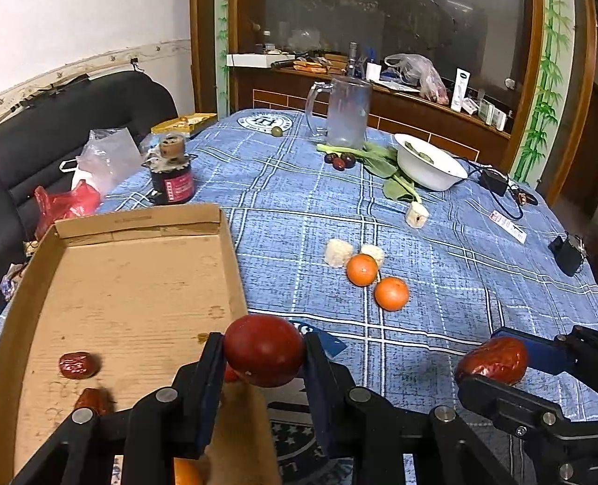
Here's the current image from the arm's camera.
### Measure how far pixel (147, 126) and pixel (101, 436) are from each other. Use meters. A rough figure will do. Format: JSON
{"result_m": 1.33}

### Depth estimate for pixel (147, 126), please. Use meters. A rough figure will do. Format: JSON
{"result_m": 1.08}

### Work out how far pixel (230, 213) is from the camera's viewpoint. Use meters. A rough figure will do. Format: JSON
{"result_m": 0.34}

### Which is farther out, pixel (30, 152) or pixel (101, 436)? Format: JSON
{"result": "pixel (30, 152)"}

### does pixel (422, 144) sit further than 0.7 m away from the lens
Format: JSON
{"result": false}

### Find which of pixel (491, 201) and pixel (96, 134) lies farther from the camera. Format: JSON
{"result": "pixel (96, 134)"}

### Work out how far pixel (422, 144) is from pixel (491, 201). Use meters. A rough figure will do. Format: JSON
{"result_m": 0.18}

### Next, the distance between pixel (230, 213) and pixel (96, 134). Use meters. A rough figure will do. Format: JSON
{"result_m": 0.73}

